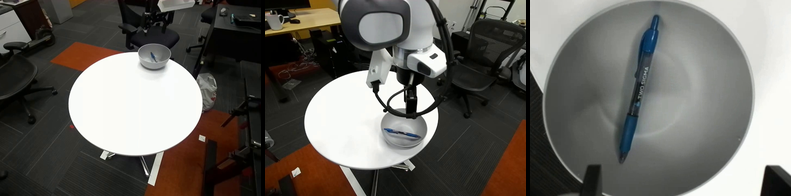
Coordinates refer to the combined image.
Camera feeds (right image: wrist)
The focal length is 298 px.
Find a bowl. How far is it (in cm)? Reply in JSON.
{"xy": [720, 84], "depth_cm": 26.9}
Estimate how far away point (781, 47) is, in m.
0.29
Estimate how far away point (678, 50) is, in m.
0.28
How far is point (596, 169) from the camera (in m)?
0.15
